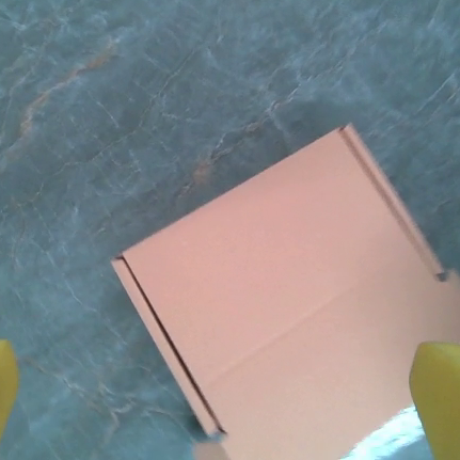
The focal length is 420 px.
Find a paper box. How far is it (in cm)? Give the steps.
Location: (289, 299)
Opposite edges: (179, 384), (426, 242)
Apparent span = √((426 − 179)² + (384 − 242)²) = 285 px
True span ≈ 15.4 cm
Depth = focal length × true span / apparent span = 420 × 15.4 / 285 = 22.7 cm
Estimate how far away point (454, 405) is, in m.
0.079
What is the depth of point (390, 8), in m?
0.307
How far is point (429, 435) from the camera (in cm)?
8.7
